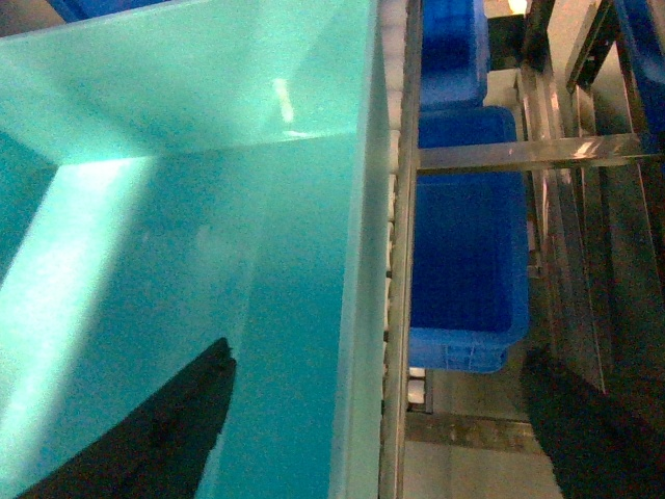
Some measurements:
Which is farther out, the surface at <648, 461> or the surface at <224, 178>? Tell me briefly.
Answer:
Probably the surface at <224, 178>.
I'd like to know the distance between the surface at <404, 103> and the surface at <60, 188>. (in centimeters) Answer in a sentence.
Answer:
That's roughly 25 cm.
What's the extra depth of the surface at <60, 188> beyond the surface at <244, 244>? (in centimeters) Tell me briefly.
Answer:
Approximately 5 cm.
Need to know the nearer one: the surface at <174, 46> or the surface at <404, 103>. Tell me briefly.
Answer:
Looks like the surface at <174, 46>.
